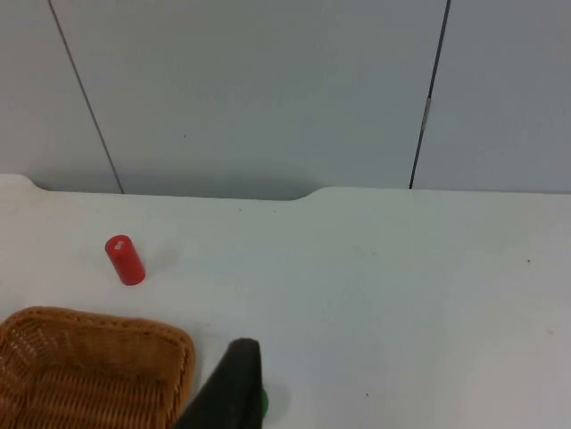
Camera-to-basket at [80, 366] range (cm)? Answer in JSON. -> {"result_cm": 55.0}
please estimate depth for the surface at [396, 406]
Report lengths in cm. Answer in JSON. -> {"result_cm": 51.8}
Camera distance of the surface at [256, 87] (cm)? Answer in JSON. -> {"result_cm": 60.4}
How far is the surface at [87, 190] from me, looking through this camera (cm)? Answer in JSON. -> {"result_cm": 76.8}
Estimate the camera's range to the surface at [180, 134]. Report lengths in cm. Answer in JSON. -> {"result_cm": 66.9}
